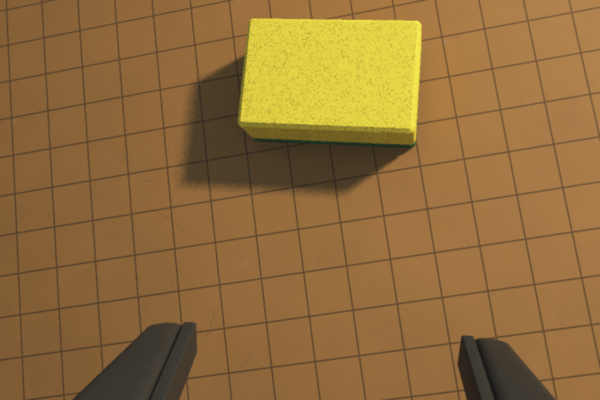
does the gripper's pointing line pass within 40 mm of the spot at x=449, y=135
No.
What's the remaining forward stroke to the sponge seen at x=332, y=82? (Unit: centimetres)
Around 24.1 cm.
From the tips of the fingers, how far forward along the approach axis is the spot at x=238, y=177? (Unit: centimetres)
Around 25.3 cm.
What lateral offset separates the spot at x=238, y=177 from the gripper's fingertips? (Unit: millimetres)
58 mm left.
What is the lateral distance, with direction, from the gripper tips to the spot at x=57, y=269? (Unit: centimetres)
16.2 cm left.
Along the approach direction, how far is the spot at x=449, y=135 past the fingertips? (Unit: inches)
Around 9.9 in.
